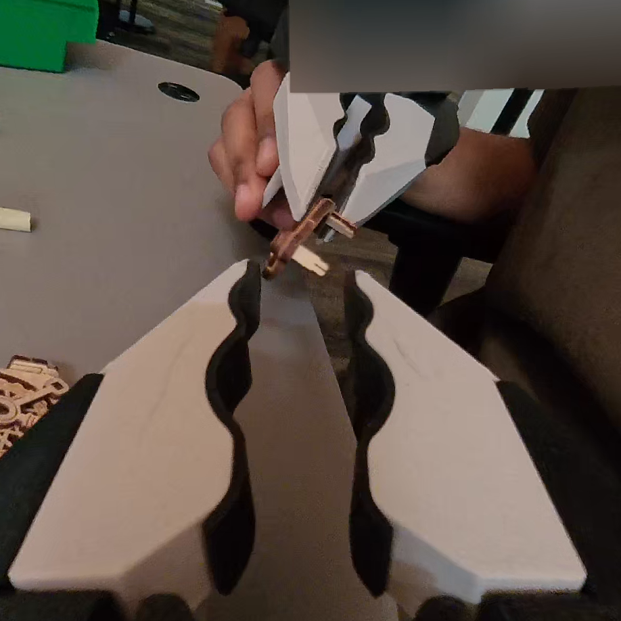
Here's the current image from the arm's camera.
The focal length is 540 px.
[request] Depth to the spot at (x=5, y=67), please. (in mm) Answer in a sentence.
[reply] The estimated depth of the spot at (x=5, y=67) from the camera is 388 millimetres.
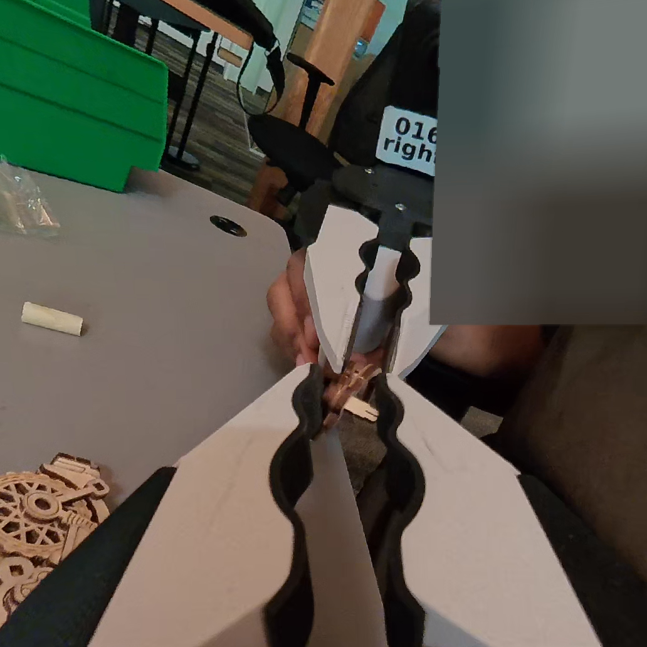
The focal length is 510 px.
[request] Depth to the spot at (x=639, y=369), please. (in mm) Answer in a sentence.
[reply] The estimated depth of the spot at (x=639, y=369) from the camera is 228 millimetres.
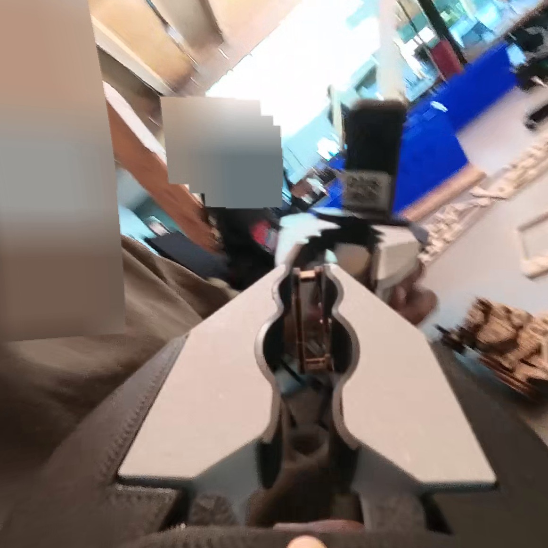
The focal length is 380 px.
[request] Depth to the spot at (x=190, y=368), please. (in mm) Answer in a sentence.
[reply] The estimated depth of the spot at (x=190, y=368) from the camera is 86 millimetres.
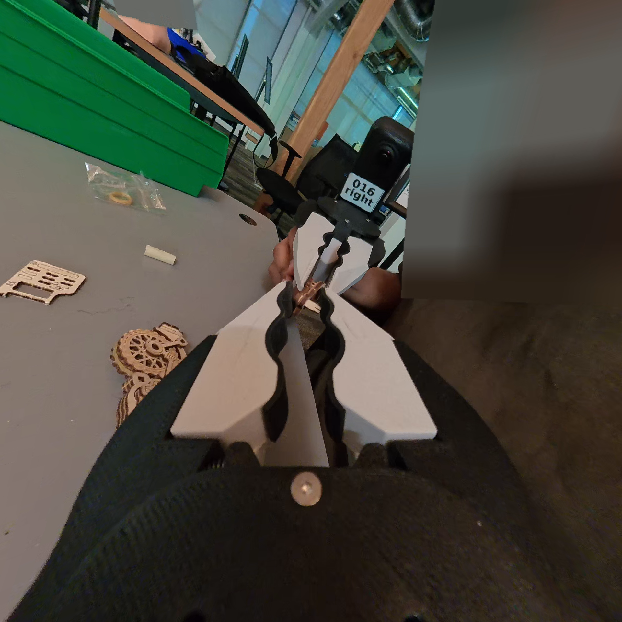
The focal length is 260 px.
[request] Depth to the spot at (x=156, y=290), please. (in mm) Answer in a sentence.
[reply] The estimated depth of the spot at (x=156, y=290) from the camera is 220 millimetres.
